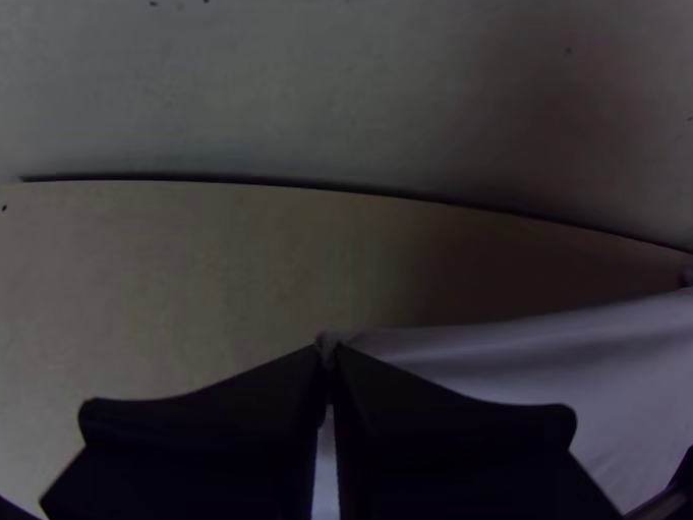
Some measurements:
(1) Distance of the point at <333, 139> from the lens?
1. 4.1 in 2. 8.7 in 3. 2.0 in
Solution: 2
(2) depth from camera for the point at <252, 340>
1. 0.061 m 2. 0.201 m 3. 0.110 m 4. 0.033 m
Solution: 2
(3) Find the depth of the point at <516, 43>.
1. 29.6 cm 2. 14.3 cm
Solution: 2
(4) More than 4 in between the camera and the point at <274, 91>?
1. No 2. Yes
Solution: 2
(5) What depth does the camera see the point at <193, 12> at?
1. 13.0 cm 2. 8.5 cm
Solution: 1
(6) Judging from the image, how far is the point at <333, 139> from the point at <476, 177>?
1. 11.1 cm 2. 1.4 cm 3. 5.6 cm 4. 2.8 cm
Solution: 1
